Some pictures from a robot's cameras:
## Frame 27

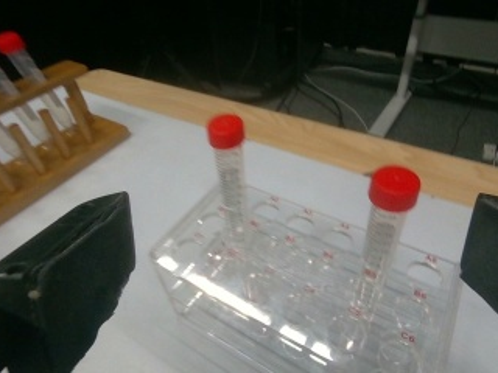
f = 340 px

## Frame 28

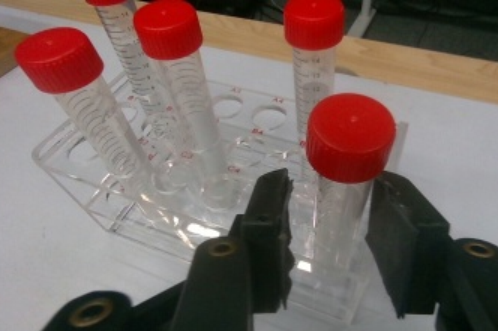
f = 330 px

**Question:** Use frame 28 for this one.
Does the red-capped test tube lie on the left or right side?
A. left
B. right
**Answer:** B. right

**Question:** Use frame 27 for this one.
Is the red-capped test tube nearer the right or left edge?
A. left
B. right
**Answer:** A. left

